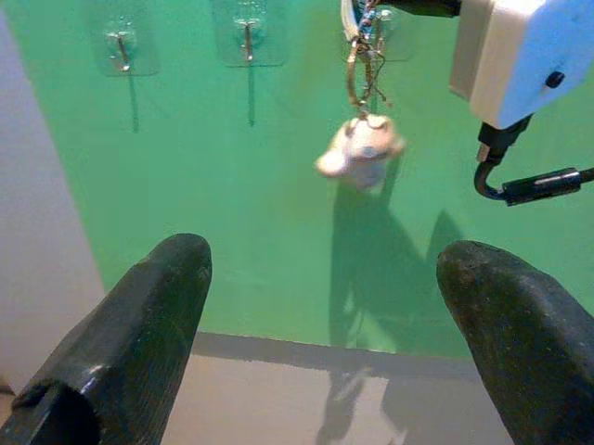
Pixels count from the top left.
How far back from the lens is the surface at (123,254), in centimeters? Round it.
40
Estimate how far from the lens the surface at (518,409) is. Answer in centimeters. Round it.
7
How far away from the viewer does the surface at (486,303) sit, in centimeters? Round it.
8
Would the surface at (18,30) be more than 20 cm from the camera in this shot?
Yes
